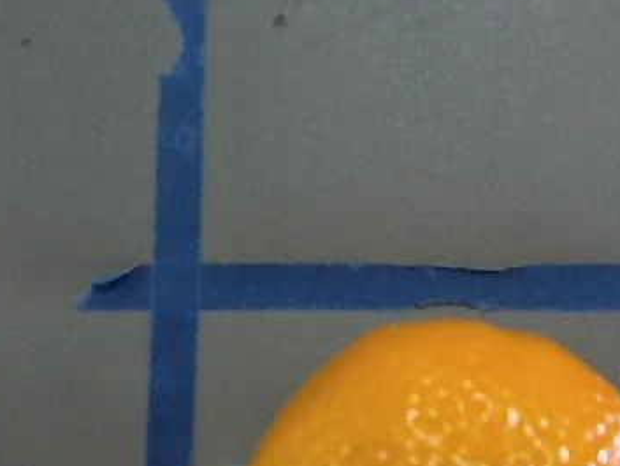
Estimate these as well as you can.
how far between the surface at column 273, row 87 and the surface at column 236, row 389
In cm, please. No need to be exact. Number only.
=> 6
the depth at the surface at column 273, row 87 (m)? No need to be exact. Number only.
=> 0.17
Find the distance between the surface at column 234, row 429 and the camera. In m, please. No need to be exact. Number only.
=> 0.16
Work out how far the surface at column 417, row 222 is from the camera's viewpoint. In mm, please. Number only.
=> 167
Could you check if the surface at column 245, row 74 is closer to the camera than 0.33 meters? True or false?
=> true
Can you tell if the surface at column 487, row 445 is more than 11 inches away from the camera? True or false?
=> false
